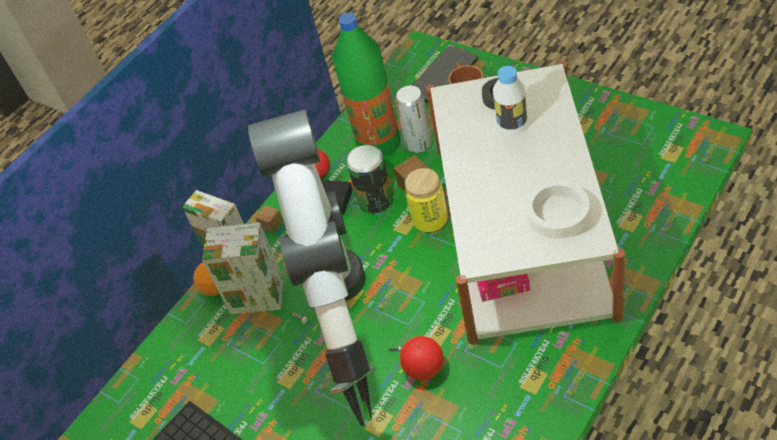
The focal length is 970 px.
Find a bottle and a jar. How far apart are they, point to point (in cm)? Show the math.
Bottle: at (509, 103), depth ≈ 156.6 cm
Jar: at (425, 200), depth ≈ 167.2 cm
Gap in the image plane ≈ 20.4 cm
Depth gap = 167.2 - 156.6 = 10.6 cm
Distance = √(gap in the image plane² + depth gap²) = √(20.4² + 10.6²) = 23.0 cm
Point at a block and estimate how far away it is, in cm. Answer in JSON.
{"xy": [269, 218], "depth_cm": 178.5}
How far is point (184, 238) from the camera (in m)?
2.182
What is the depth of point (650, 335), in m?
2.432
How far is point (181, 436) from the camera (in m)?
1.541
